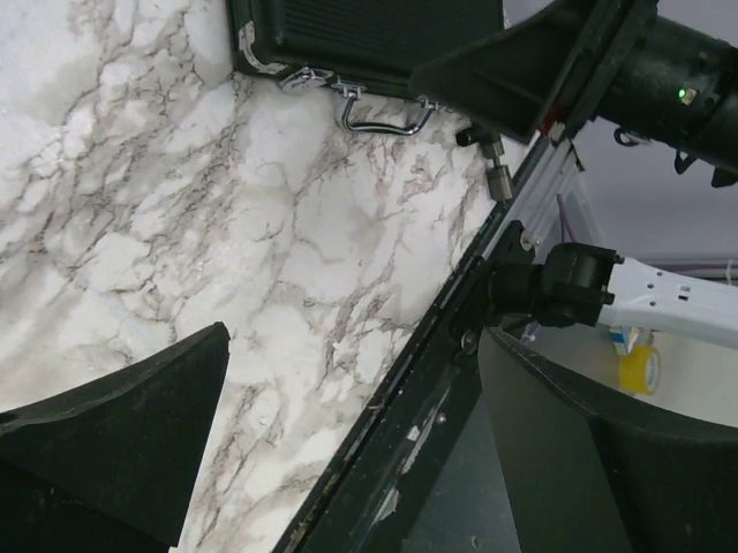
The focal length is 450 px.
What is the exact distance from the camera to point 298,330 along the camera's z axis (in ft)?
1.305

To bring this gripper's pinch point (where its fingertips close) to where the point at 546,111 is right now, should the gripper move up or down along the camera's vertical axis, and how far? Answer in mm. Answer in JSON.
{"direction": "up", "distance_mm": 111}

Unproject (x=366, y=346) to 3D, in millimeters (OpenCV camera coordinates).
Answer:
(-6, 64, 451)

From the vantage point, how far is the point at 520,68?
0.243 m

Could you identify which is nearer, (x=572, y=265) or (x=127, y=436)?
(x=127, y=436)

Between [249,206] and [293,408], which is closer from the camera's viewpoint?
[249,206]

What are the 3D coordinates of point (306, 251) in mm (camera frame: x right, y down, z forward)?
(-58, -27, 401)

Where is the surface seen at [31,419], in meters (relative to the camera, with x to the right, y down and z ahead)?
(-0.057, 0.023, 0.075)

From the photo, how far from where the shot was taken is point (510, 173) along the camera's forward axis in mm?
614

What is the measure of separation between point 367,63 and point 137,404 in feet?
1.110

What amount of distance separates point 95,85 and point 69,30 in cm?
3.3

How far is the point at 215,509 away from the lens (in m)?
0.352

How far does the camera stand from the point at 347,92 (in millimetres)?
386

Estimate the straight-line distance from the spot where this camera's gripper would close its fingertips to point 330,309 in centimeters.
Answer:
27.3

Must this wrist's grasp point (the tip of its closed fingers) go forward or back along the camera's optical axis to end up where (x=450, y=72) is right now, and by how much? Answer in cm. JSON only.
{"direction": "forward", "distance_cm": 10.9}

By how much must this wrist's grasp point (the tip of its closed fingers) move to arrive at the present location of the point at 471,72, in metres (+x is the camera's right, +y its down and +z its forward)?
(0.062, -0.137, 0.104)

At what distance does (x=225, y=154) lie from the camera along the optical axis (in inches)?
13.76

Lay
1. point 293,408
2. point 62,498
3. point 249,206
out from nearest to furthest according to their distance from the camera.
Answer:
point 62,498
point 249,206
point 293,408

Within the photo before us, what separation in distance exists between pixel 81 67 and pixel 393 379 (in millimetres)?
374

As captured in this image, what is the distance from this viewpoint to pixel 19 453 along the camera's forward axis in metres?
0.062

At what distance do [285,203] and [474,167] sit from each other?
0.276m

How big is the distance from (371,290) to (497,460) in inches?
12.94

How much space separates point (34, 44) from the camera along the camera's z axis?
0.269 meters

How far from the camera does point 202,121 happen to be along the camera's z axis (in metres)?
0.336

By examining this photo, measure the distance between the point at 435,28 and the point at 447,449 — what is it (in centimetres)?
45.4

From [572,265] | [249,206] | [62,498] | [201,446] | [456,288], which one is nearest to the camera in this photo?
[62,498]
